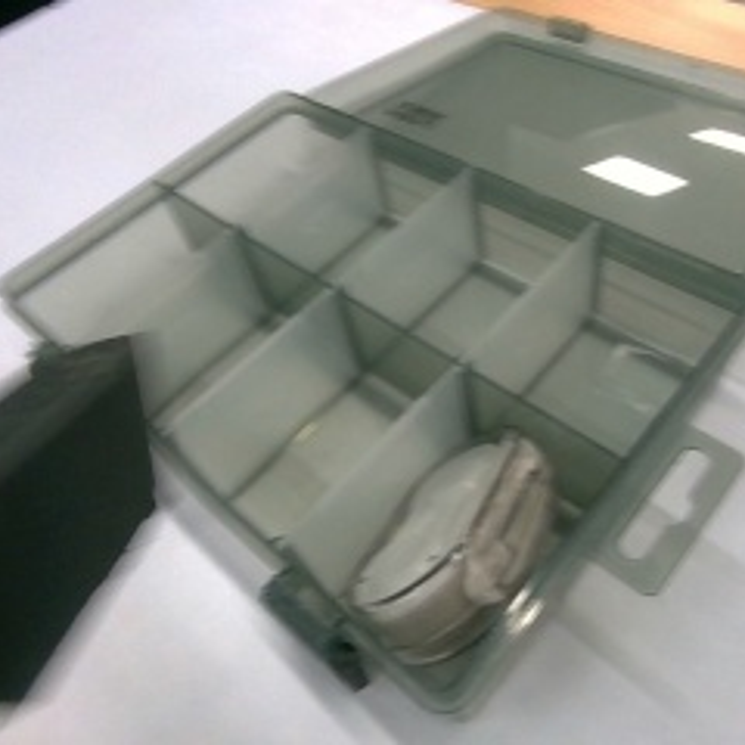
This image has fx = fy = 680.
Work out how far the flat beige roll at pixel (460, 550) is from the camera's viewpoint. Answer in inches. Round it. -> 6
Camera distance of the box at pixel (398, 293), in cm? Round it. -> 22
